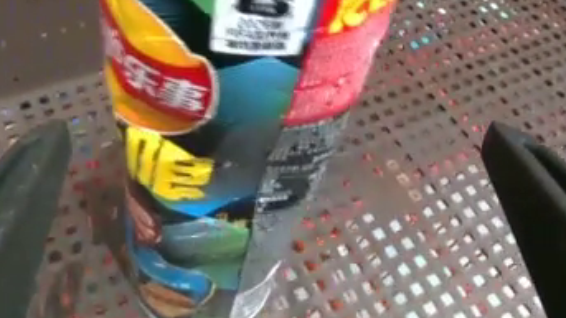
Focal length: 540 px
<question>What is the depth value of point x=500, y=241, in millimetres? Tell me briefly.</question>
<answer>Along the camera's viewing axis, point x=500, y=241 is 288 mm out.</answer>
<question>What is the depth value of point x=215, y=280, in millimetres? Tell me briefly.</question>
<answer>Along the camera's viewing axis, point x=215, y=280 is 186 mm out.</answer>
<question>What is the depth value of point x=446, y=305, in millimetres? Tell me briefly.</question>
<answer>Along the camera's viewing axis, point x=446, y=305 is 262 mm out.</answer>
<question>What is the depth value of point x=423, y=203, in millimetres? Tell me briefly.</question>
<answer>Along the camera's viewing axis, point x=423, y=203 is 291 mm out.</answer>
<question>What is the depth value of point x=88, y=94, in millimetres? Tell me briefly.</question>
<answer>Along the camera's viewing axis, point x=88, y=94 is 293 mm out.</answer>
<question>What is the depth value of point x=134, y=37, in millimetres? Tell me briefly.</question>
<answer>Along the camera's viewing axis, point x=134, y=37 is 103 mm out.</answer>
